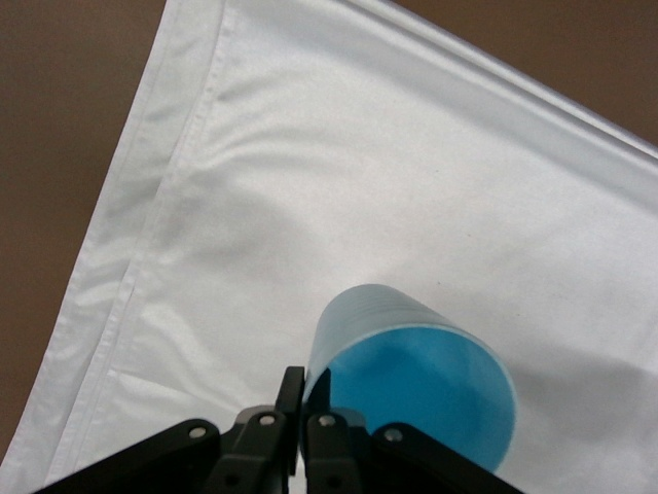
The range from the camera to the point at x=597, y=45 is 30 cm.
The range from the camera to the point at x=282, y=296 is 34 cm.
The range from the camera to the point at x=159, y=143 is 32 cm.
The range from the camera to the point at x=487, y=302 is 35 cm.
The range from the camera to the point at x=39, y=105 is 31 cm.
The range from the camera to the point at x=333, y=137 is 31 cm.
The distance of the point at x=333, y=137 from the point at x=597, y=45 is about 21 cm.
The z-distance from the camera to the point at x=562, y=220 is 33 cm.
